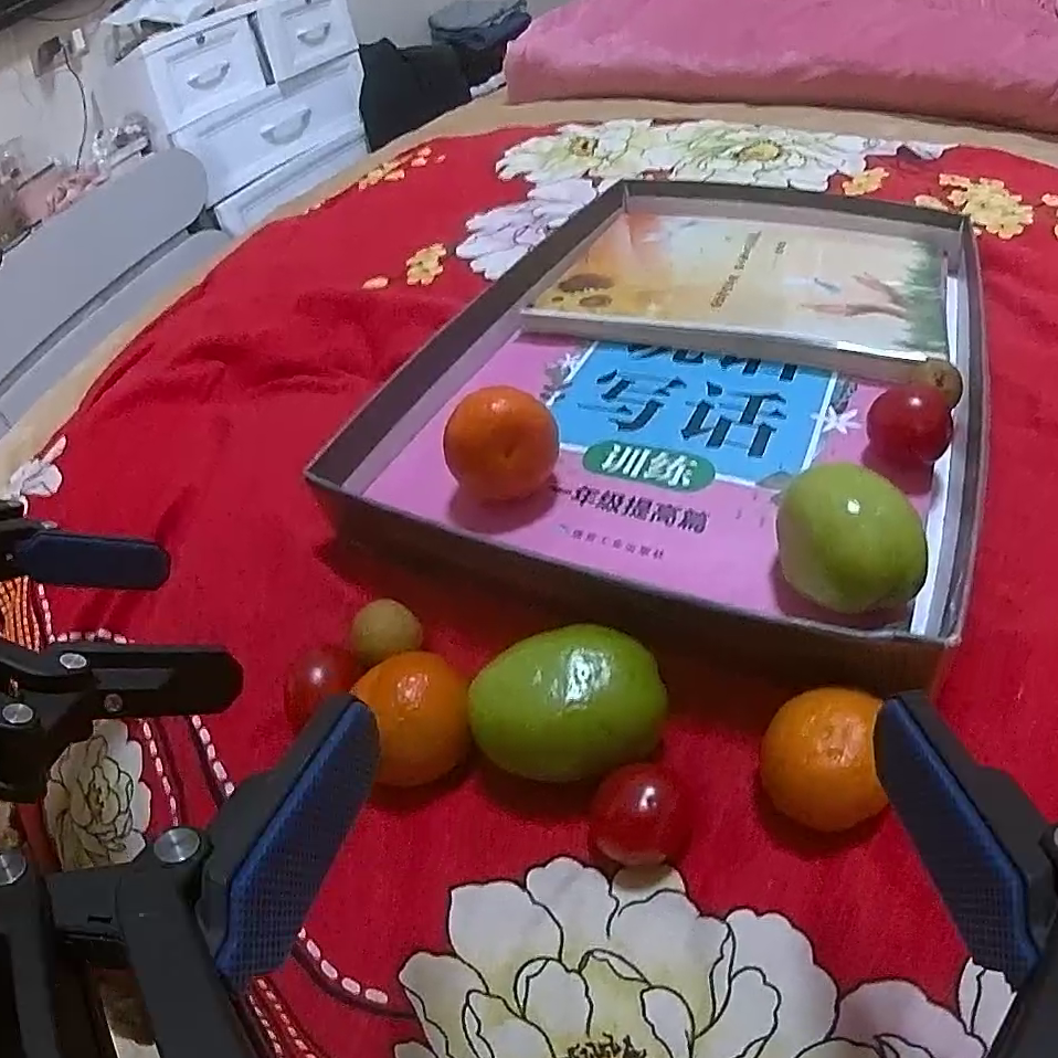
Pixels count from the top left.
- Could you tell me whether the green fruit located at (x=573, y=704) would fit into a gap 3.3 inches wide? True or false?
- True.
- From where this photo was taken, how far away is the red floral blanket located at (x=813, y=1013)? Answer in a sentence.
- The depth of the red floral blanket located at (x=813, y=1013) is 4.8 inches.
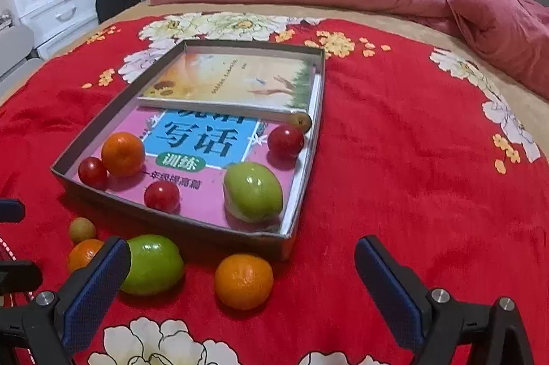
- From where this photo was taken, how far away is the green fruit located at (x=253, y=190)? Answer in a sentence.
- The depth of the green fruit located at (x=253, y=190) is 7.2 inches.
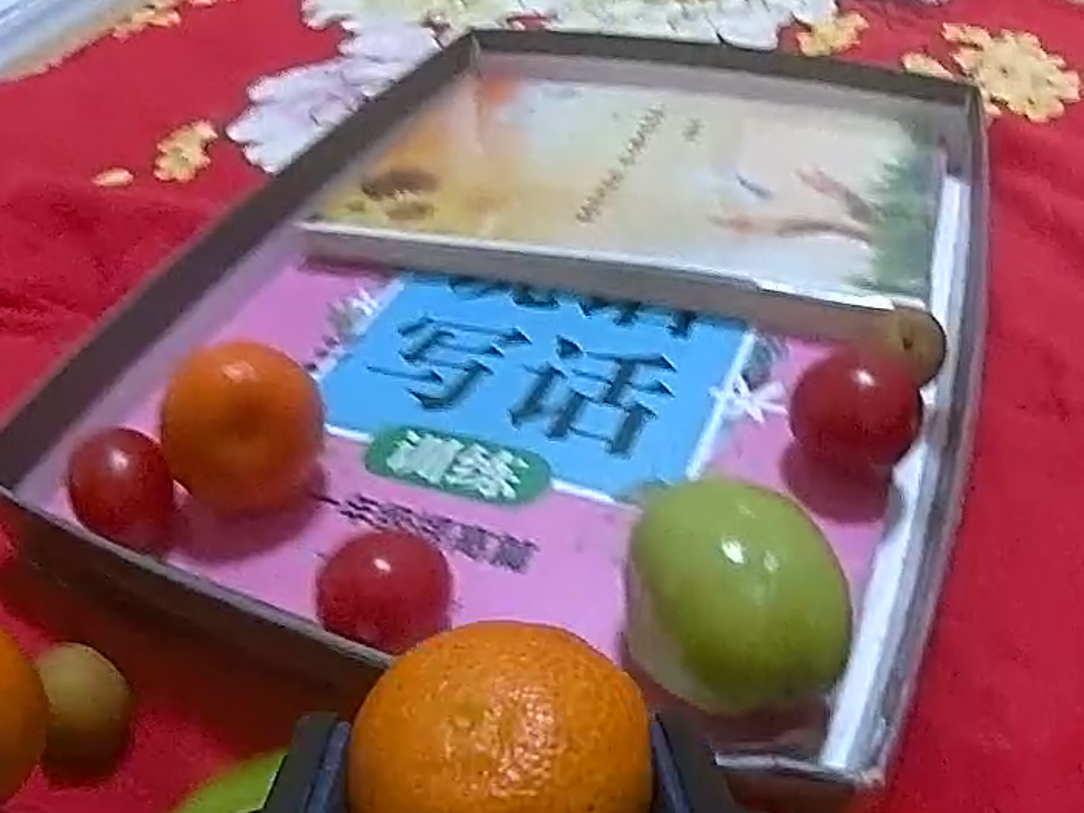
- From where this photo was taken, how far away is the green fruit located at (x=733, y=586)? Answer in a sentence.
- The depth of the green fruit located at (x=733, y=586) is 6.3 inches.
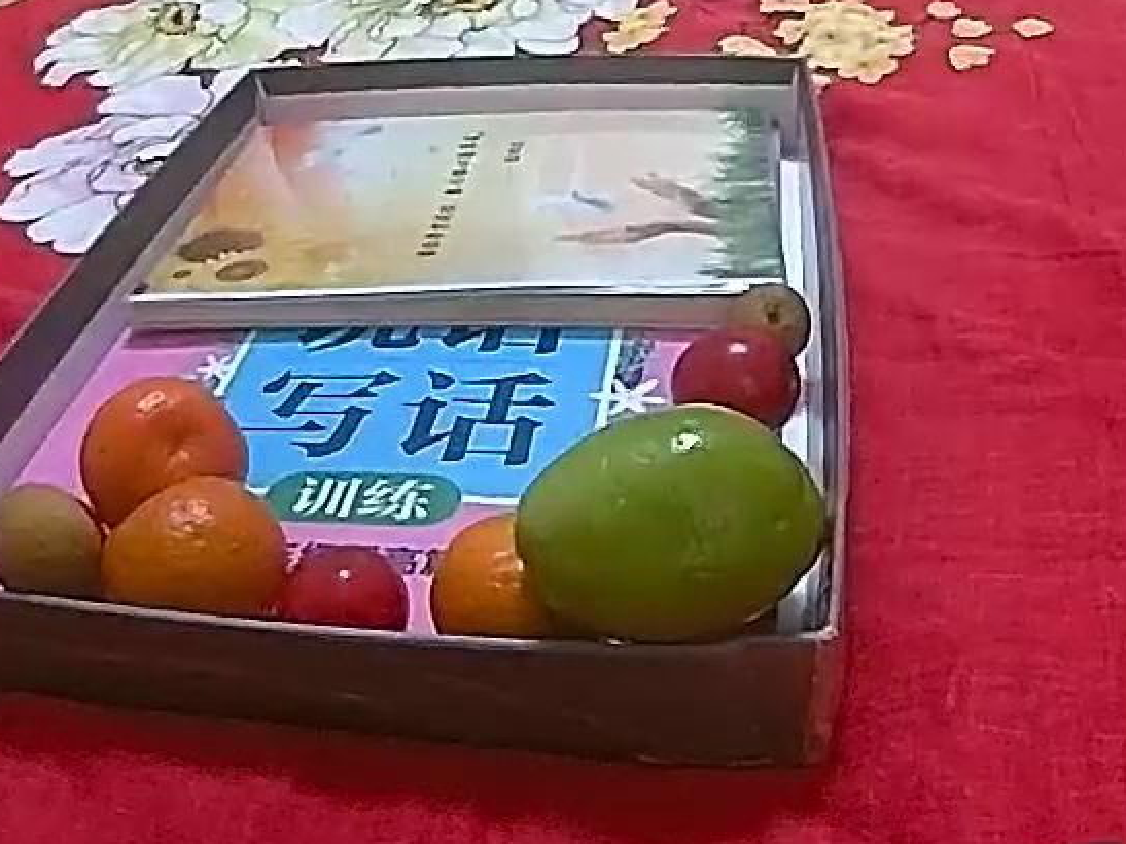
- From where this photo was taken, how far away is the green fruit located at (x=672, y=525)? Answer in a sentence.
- The depth of the green fruit located at (x=672, y=525) is 8.8 inches.
